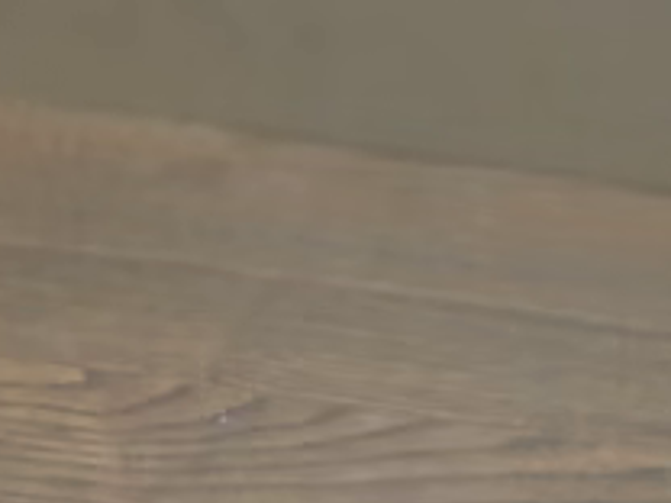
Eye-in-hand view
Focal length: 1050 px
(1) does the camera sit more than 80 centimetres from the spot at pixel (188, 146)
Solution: nope
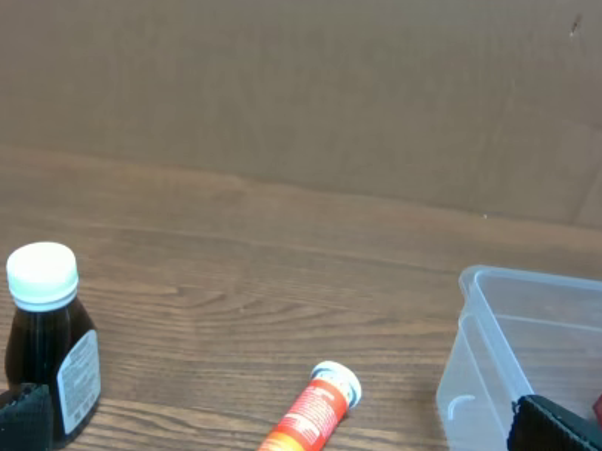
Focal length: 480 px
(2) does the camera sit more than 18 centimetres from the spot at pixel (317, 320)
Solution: yep
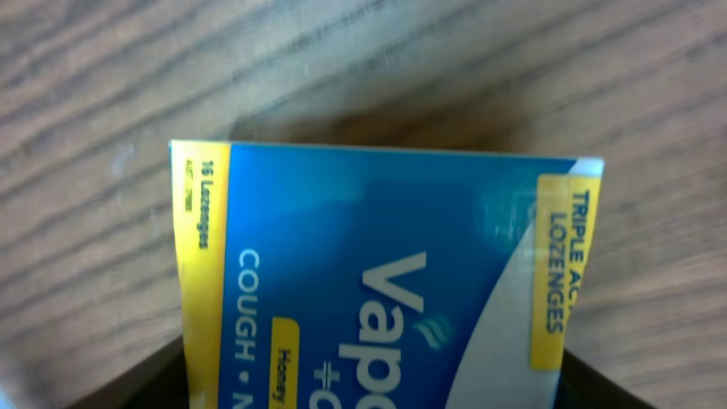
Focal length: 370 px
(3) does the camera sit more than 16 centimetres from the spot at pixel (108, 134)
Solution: nope
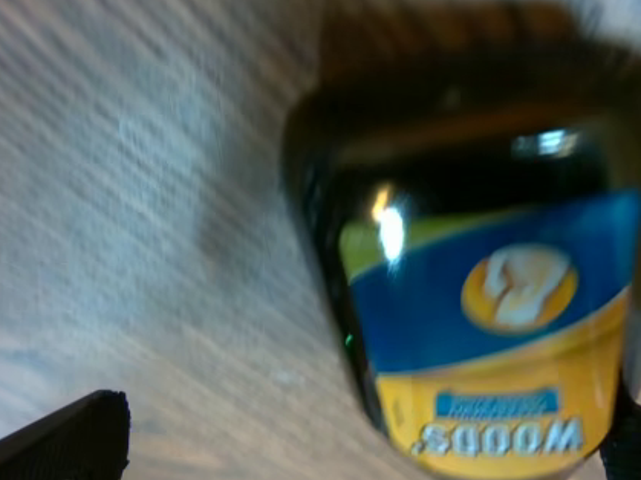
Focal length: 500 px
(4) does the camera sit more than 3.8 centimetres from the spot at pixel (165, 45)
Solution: yep
